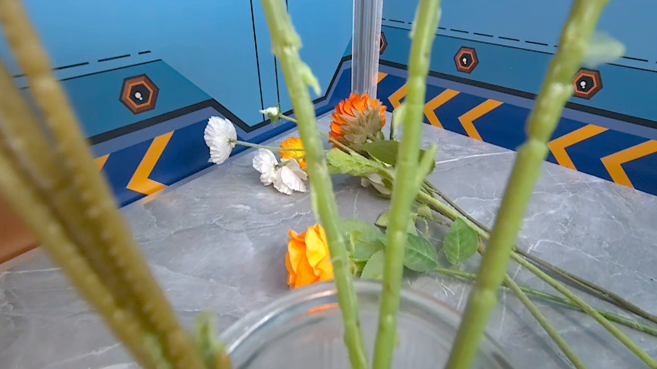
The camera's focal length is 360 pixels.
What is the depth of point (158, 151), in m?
0.485
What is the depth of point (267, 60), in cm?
58.8
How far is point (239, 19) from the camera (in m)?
0.524
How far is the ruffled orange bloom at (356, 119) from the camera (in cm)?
50.8
